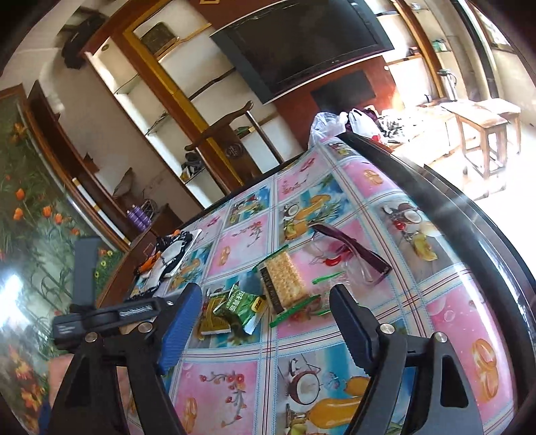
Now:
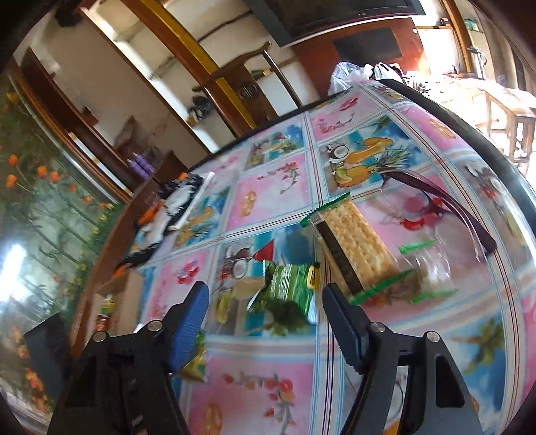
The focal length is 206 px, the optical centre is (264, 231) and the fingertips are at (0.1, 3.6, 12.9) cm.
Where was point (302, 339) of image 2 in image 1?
[250, 346]
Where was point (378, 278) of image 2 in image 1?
[294, 301]
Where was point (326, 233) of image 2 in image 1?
[266, 275]
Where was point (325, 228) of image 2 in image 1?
[266, 272]
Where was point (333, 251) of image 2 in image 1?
[268, 286]
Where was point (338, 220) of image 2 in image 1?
[275, 265]
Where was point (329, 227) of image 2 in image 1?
[268, 271]
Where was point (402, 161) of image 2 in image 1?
[333, 212]
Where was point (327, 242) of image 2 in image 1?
[265, 281]
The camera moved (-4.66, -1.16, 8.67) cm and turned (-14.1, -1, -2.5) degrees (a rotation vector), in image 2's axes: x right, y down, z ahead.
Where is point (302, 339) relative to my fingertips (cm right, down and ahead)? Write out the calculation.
In image 1: (250, 346)
Lens distortion: too large to triangulate
Depth: about 14.8 cm
Right of the camera: about 3.1 cm
Down from the camera: about 8.8 cm
Offset = (right, down, depth) - fingertips = (3.1, 8.8, 14.8) - (0.1, 3.6, 12.9) = (3.0, 5.2, 1.9) cm
Between the fingers? no
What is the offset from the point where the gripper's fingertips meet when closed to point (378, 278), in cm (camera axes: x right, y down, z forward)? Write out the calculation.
In image 1: (294, 301)
Lens distortion: too large to triangulate
Depth: about 12.7 cm
Right of the camera: about 8.0 cm
Down from the camera: about 3.3 cm
Offset = (right, down, depth) - fingertips = (8.0, 3.3, 12.7) - (0.1, 3.6, 12.9) = (7.9, -0.3, -0.2) cm
Between the fingers? no
